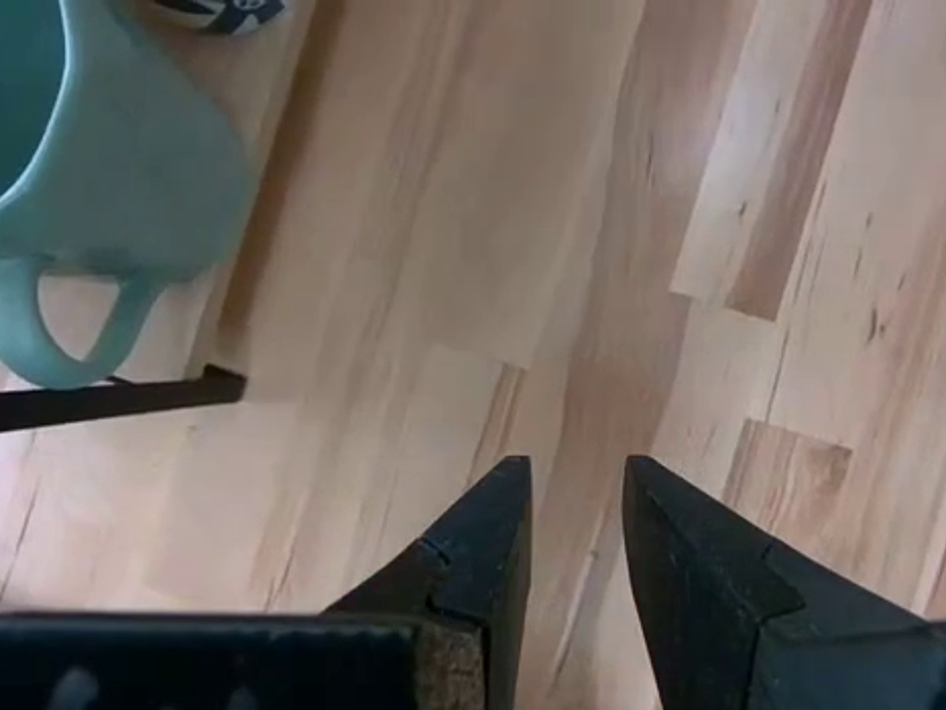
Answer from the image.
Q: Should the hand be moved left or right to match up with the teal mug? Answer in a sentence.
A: Measured against the claw, the teal mug lies left.
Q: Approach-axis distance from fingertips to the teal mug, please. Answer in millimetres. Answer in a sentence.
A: In the pointing direction, the distance still to close between the jaws and the teal mug is 55 millimeters.
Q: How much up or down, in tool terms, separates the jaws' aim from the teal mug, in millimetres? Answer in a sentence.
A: In the gripper frame, the vertical correction needed to align with the teal mug is 50 millimeters up.
